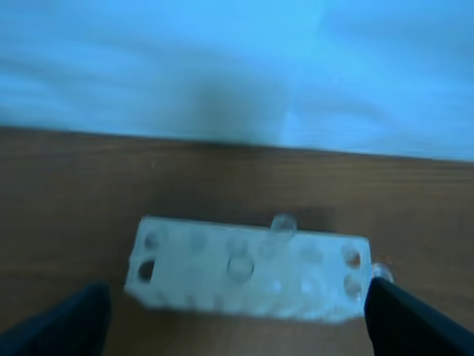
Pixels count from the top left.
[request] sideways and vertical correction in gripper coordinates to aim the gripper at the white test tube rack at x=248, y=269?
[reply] 0.2 inches to the right, then 3.4 inches down
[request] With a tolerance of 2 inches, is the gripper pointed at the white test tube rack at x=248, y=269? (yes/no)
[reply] no
